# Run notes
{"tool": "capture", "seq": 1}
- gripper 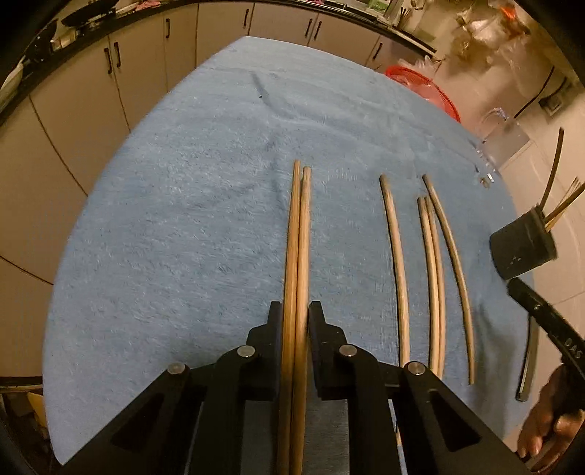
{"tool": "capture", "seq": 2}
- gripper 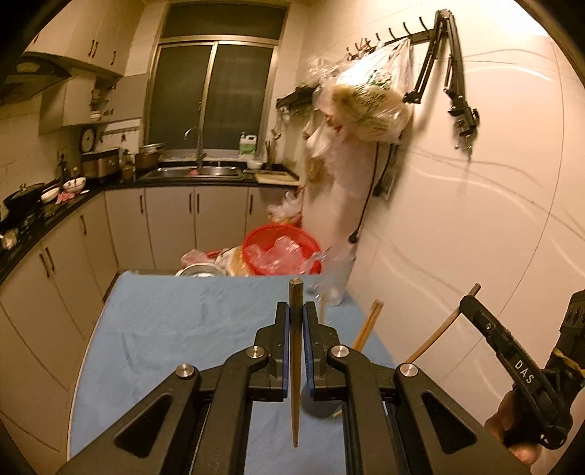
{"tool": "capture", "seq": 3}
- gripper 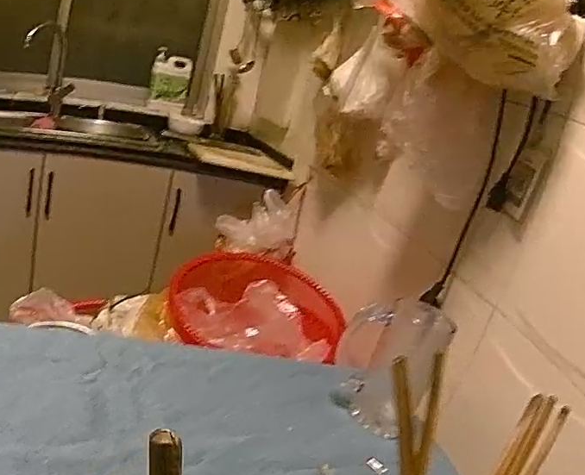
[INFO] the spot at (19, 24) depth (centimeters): 175.2
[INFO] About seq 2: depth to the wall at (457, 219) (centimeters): 40.6
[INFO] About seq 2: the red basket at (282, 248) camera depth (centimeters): 90.7
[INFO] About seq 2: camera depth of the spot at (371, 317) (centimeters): 33.1
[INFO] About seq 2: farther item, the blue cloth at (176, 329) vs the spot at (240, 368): blue cloth at (176, 329)
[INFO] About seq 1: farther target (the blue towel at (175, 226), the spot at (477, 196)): spot at (477, 196)
